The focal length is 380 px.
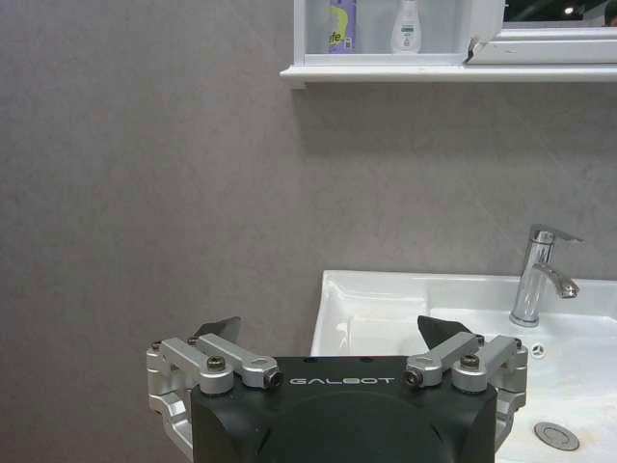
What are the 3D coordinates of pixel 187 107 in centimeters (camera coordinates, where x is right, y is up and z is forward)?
(-24.8, 26.0, 76.3)

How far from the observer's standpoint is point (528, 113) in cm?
70.5

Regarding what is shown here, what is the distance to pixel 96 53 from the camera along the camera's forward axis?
2.471 ft

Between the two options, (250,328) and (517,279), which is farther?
(250,328)

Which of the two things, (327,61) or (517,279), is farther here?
(517,279)

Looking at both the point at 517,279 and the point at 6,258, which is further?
the point at 6,258

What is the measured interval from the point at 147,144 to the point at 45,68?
0.829 feet

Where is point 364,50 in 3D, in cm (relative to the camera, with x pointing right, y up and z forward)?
(10.2, 34.8, 70.7)

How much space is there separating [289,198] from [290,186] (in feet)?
0.079

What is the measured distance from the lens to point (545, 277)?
0.690 metres

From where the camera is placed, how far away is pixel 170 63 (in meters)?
0.745

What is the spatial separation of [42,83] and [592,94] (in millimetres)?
1074

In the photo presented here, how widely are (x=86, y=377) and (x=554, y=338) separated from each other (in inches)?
41.65

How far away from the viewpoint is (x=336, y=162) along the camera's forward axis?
2.494 feet

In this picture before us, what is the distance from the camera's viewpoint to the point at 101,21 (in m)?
0.738

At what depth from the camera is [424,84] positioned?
2.312 feet

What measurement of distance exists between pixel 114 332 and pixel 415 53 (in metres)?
0.883

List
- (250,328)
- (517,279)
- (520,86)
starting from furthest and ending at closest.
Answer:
1. (250,328)
2. (517,279)
3. (520,86)

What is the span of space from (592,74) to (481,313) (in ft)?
1.487

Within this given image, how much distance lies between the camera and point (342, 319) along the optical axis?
731 millimetres

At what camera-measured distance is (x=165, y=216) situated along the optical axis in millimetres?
825

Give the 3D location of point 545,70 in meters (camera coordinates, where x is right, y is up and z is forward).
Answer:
(0.364, 0.257, 0.583)

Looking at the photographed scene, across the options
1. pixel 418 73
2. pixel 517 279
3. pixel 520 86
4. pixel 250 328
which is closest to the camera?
pixel 418 73
